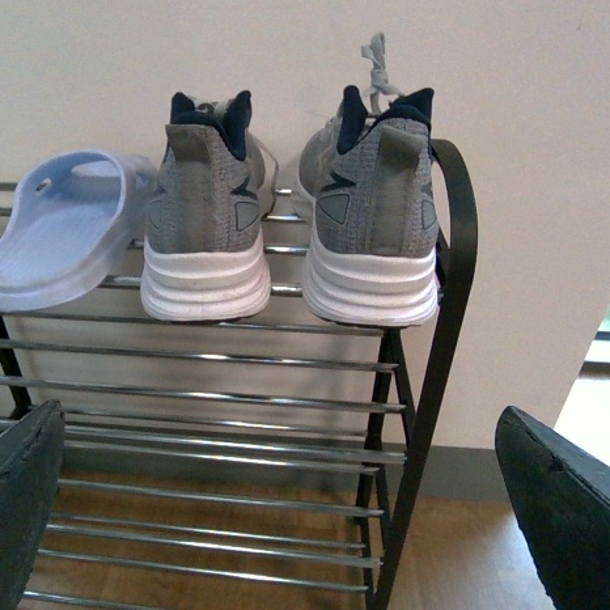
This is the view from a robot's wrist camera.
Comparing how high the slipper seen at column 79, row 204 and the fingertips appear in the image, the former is higher.
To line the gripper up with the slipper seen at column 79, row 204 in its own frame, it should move 146 mm left and 82 mm down.
